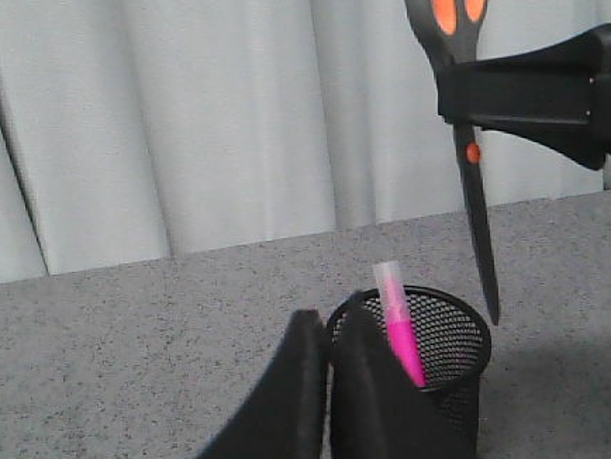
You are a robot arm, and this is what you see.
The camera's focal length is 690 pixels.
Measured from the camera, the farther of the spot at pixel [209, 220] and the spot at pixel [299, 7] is the spot at pixel [209, 220].
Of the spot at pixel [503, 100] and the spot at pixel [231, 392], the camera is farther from the spot at pixel [231, 392].
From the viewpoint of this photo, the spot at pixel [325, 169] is 635 mm away.
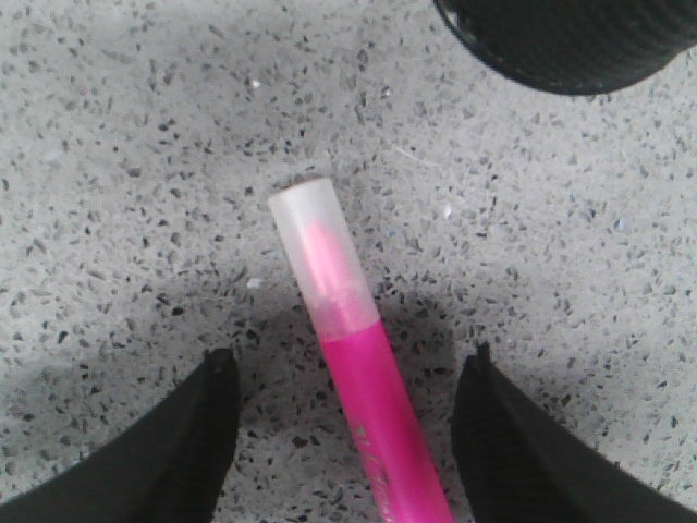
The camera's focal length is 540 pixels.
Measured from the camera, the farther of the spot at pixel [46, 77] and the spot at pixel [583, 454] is the spot at pixel [46, 77].
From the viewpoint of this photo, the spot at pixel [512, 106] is 136 mm away.
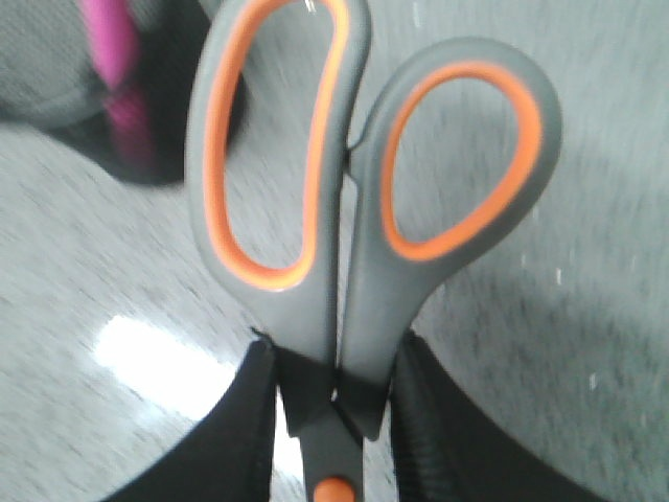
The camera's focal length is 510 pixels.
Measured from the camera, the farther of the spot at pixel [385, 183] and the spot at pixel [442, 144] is the spot at pixel [442, 144].
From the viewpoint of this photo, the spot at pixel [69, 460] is 228 mm away.
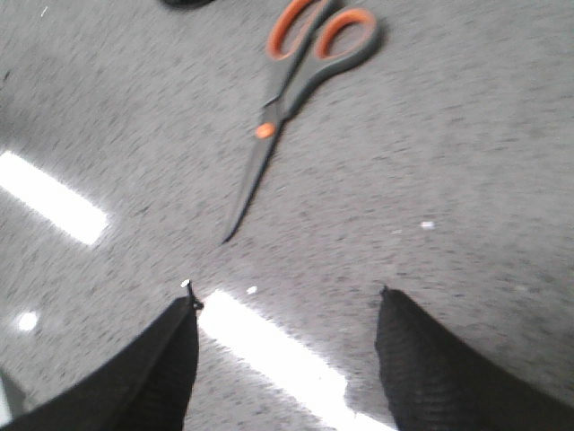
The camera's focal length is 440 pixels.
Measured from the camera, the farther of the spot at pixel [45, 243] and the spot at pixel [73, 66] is the spot at pixel [73, 66].
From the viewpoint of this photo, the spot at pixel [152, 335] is 92 mm away.
